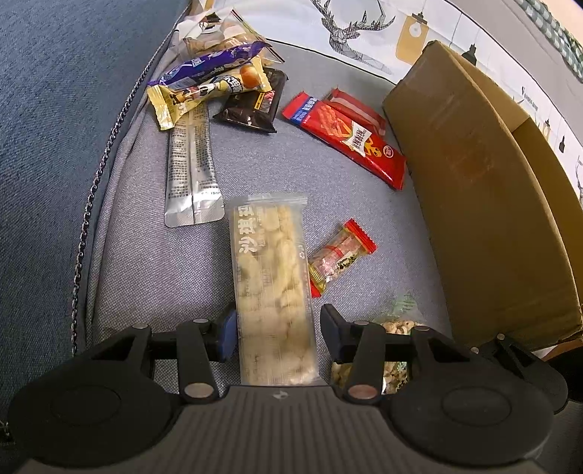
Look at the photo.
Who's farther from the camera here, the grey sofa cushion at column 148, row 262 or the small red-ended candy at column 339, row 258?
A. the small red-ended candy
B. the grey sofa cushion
A. the small red-ended candy
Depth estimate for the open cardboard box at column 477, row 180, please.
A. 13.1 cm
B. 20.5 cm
B. 20.5 cm
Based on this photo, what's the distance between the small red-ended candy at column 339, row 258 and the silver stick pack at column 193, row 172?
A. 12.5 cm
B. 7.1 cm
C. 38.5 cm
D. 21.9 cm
A. 12.5 cm
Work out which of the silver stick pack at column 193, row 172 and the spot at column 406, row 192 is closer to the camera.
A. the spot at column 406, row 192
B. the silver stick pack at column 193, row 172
B. the silver stick pack at column 193, row 172
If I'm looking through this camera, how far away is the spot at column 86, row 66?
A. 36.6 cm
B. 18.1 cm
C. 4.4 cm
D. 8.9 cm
D. 8.9 cm
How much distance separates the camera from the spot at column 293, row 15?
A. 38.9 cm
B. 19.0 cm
A. 38.9 cm
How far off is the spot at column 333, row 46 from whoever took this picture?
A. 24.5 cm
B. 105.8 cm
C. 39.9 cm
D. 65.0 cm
C. 39.9 cm
